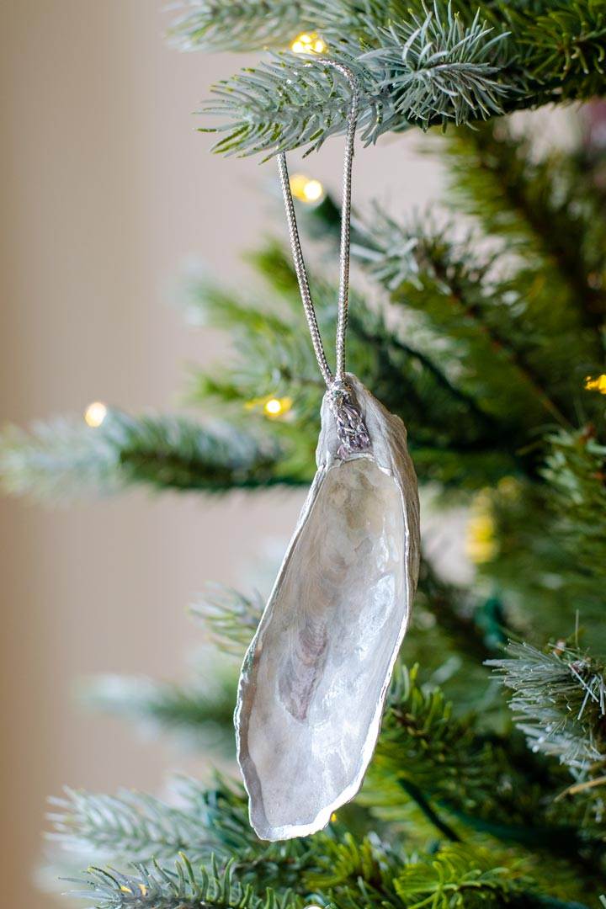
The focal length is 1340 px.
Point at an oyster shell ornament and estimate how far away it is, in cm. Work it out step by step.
Pixel: (332, 594)
Endpoints: (305, 834), (349, 71)
Apparent size = √((349 − 305)² + (834 − 71)²) = 764 px
Real size ≈ 16.5 cm
Depth = focal length × real size / apparent size = 1340 × 16.5 / 764 = 28.9 cm
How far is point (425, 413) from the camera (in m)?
0.379
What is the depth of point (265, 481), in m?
0.427
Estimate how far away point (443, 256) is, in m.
0.346
